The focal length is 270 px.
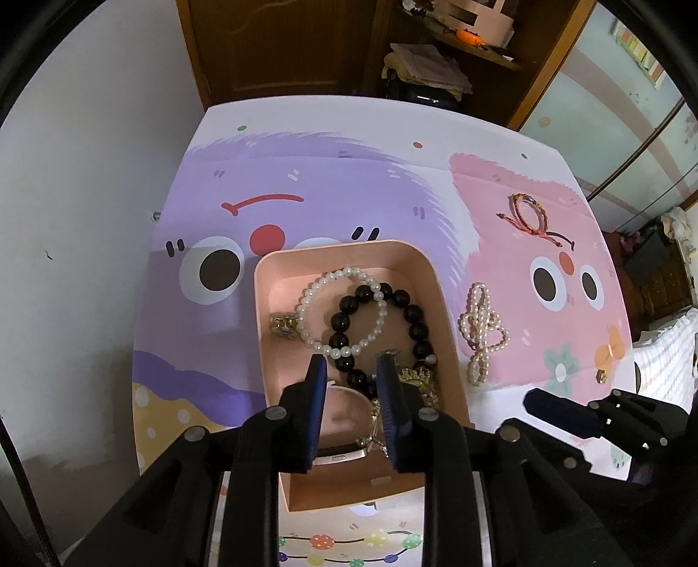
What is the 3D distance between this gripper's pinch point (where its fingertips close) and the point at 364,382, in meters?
0.07

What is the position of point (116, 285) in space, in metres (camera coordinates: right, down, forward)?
(-0.700, -0.034, 0.594)

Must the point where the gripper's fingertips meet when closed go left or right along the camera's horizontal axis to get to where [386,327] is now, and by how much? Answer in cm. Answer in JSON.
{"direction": "right", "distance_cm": 3.2}

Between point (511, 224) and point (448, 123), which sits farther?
point (448, 123)

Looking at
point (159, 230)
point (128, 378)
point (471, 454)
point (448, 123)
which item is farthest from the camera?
point (128, 378)

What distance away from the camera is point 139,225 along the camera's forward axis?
0.70 metres

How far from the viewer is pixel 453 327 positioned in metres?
0.23

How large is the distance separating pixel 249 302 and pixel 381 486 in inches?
6.89

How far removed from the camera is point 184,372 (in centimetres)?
18.9

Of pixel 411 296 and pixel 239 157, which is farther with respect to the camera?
pixel 239 157

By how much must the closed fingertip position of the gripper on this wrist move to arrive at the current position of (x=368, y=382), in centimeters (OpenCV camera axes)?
(1.6, 3.0, 6.3)

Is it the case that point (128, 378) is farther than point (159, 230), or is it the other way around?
point (128, 378)

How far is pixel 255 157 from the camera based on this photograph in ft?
0.87

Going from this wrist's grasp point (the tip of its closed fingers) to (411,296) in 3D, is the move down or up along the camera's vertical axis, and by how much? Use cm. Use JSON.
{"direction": "up", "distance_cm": 3.4}

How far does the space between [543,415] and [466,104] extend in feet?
3.79

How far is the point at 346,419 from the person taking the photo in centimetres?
19.0

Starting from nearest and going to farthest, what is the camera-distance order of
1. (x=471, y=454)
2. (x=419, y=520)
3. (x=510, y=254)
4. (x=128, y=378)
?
1. (x=471, y=454)
2. (x=419, y=520)
3. (x=510, y=254)
4. (x=128, y=378)

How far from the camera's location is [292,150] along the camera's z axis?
273mm

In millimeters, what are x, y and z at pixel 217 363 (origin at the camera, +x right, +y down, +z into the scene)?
(-105, 54, 195)

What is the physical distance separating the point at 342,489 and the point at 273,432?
0.415ft

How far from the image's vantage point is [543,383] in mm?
214

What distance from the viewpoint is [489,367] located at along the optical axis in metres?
0.22

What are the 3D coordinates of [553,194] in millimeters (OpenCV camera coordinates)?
(328, -161, 311)

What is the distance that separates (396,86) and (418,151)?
2.888 feet

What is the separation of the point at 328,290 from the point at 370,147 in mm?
189

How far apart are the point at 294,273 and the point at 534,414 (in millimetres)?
205

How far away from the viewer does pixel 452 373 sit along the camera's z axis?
0.17 metres
